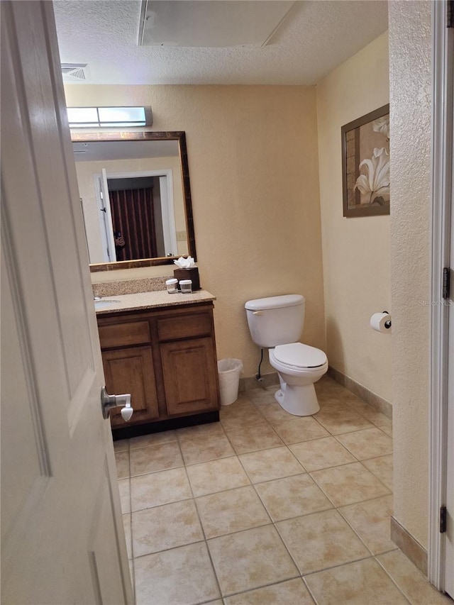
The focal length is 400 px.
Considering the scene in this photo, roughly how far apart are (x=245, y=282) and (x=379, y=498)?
1.79 metres

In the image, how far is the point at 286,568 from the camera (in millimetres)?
1598

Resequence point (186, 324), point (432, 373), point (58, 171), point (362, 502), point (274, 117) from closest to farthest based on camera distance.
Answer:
point (58, 171), point (432, 373), point (362, 502), point (186, 324), point (274, 117)

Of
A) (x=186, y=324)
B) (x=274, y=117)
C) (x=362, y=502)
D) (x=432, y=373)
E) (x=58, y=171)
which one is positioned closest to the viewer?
(x=58, y=171)

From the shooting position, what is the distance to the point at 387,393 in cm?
271

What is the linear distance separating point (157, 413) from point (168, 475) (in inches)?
19.2

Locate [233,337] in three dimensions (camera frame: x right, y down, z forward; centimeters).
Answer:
(5, 29, 326)

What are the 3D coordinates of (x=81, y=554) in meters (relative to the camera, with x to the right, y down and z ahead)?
(-0.24, 0.42, 0.67)

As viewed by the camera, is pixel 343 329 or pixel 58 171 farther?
pixel 343 329

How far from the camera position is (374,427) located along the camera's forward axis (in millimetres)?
2611

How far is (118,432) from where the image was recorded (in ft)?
8.80

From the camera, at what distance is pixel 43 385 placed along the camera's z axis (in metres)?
0.55

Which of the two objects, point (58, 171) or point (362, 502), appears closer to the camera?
point (58, 171)

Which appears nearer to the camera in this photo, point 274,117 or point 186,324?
point 186,324

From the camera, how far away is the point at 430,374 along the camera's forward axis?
135 centimetres

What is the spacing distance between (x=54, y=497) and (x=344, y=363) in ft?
9.62

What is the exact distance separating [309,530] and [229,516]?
375 millimetres

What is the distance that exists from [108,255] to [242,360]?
1.34 meters

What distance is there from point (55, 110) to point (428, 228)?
3.68 ft

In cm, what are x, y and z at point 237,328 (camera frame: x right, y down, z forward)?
(8, 21, 326)

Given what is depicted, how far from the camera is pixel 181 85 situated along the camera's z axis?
9.43 feet

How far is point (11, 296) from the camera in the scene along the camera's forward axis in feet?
1.54

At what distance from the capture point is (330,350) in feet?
11.3
